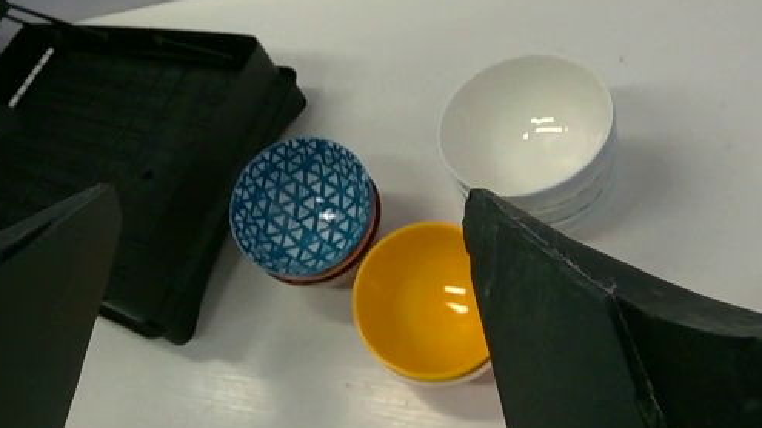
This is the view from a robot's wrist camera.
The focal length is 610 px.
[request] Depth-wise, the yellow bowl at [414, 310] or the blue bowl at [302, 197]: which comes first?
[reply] Checking the yellow bowl at [414, 310] against the blue bowl at [302, 197], the one with less depth is the yellow bowl.
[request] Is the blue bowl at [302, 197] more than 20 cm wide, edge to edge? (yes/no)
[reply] no
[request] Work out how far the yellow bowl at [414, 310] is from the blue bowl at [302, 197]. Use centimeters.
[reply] The actual distance between the yellow bowl at [414, 310] and the blue bowl at [302, 197] is close to 13.6 cm.
